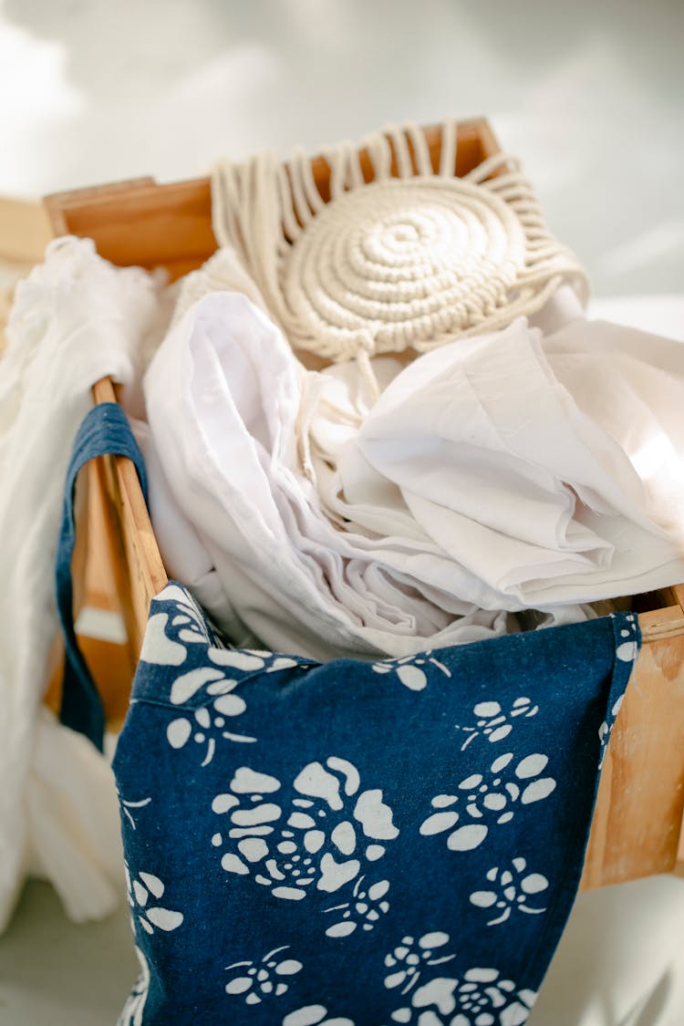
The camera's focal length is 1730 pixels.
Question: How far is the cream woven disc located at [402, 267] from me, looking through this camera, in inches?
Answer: 44.8 inches

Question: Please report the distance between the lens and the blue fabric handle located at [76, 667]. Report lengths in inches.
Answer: 42.9 inches

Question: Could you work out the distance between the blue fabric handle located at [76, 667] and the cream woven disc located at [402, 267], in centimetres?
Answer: 33.4 centimetres

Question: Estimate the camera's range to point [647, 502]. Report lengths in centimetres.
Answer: 92.8 centimetres

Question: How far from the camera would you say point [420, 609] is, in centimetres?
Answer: 96.6 centimetres

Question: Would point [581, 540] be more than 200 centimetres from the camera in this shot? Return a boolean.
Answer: false

